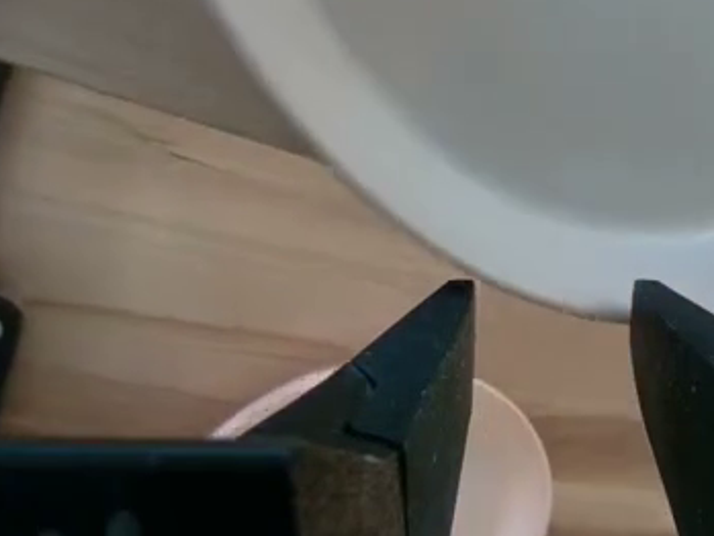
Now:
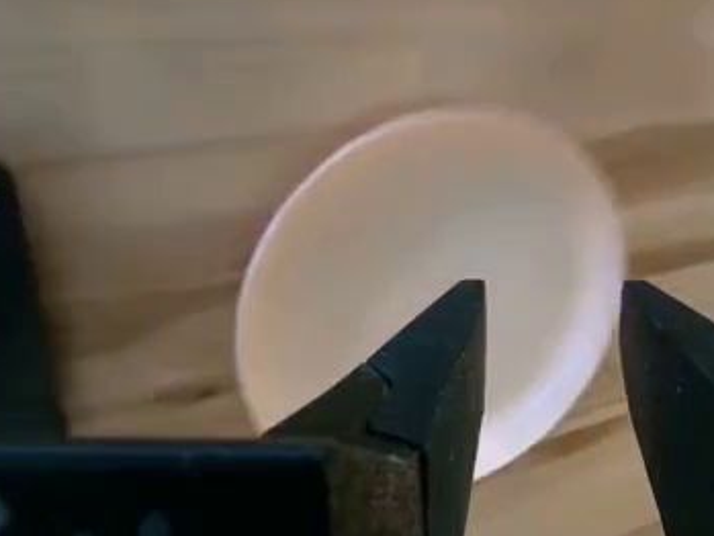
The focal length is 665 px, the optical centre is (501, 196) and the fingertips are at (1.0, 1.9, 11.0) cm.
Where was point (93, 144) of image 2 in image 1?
[105, 302]
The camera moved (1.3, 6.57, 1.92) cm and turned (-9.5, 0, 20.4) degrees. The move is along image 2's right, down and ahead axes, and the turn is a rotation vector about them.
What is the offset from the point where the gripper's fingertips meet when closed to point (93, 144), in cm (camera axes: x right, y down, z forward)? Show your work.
Match in image 1: (105, 302)
Lens distortion: small
With the camera's turn undone = (105, 302) rotated by (9.5, 0, -20.4) degrees = (157, 320)
Parallax in y = 320 − 144 = 176 px
Pixels from centre = 320 − 196 = 124 px
Depth = (focal length × move down − pixels from centre × move ahead) / parallax = (665 × 6.57 − 124 × 1.92) / 176 = (4369.05 − 238.08) / 176 = 4130.97 / 176 = 23.5 cm
Right of the camera ≈ -14.6 cm
Down from the camera ≈ -1.9 cm
Offset = (right, down, depth) − fingertips = (-14.6, -1.9, 23.5) − (1.0, 1.9, 11.0) = (-15.6, -3.8, 12.5) cm
If I closed now, would that point be between the fingertips? no
